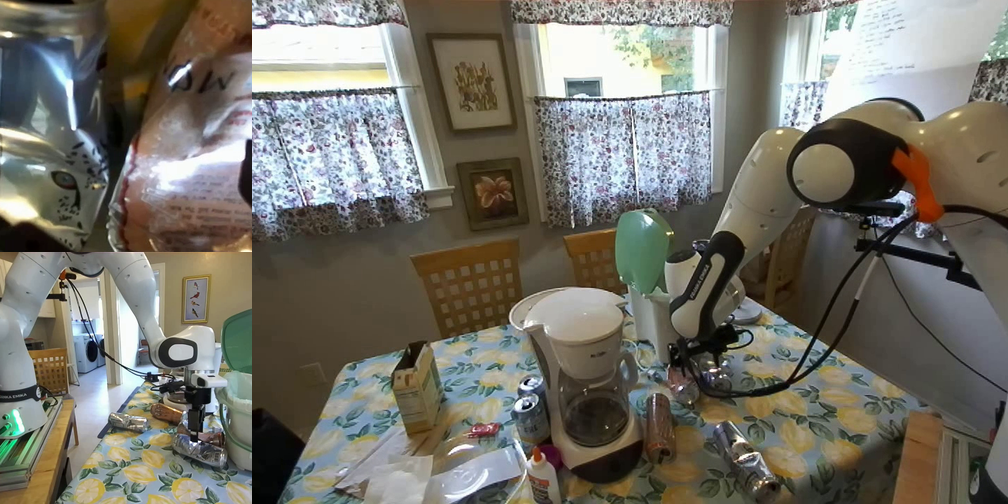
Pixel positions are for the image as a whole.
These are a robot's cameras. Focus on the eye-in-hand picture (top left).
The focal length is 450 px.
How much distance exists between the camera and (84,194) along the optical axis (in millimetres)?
183

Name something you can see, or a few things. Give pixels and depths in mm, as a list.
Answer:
- crumpled copper can (215, 164): 181 mm
- crumpled silver can (28, 122): 157 mm

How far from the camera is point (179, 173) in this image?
0.18 m

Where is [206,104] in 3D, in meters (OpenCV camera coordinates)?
(0.025, -0.007, 0.157)

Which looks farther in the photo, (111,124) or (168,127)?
(111,124)

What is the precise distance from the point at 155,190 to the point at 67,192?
0.111 feet

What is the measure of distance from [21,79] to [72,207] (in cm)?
6.4

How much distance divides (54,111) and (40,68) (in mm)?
19

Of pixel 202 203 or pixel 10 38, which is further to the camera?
pixel 202 203

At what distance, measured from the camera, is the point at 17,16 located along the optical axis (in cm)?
13.2

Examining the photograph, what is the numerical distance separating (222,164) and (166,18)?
0.06 m

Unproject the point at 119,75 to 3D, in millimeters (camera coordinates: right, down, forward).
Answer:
(-3, -21, 194)

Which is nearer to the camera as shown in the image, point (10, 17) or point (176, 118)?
point (10, 17)

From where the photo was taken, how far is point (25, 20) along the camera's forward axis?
0.436 feet

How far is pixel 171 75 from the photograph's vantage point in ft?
0.50

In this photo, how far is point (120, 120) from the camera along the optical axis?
203mm

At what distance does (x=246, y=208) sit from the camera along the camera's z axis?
0.19 m

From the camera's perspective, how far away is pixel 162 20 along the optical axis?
0.603 ft
